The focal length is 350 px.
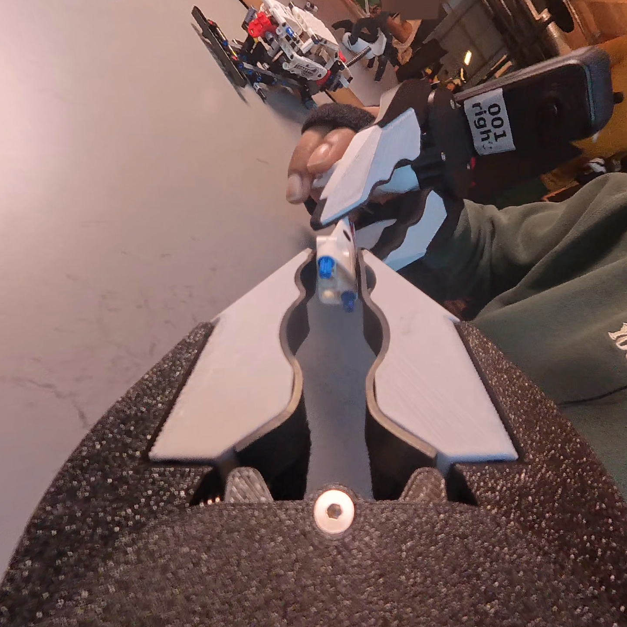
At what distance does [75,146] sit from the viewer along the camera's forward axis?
0.652 feet

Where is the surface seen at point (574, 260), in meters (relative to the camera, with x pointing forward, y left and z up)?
(0.307, -0.251, 0.052)

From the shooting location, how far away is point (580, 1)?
429.5cm

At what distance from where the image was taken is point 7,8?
21.5 cm

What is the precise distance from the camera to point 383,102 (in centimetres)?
17.7

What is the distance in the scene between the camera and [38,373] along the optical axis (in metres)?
0.140

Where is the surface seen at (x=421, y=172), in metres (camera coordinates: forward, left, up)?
(0.218, -0.073, 0.094)

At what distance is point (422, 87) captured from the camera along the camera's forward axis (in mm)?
194

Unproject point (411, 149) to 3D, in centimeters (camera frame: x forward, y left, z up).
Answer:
(18.7, -5.7, 9.4)

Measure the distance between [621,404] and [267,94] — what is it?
0.455m

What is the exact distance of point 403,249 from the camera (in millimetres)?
182

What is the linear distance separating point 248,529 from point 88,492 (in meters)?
0.030

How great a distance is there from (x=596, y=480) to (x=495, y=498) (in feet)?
0.062

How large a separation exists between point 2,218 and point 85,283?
39 millimetres

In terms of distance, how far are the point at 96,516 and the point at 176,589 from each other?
0.021m

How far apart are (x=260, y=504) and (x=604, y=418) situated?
23.4 cm

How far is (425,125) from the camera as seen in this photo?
201mm

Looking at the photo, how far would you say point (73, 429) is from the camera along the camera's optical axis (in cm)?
13.9
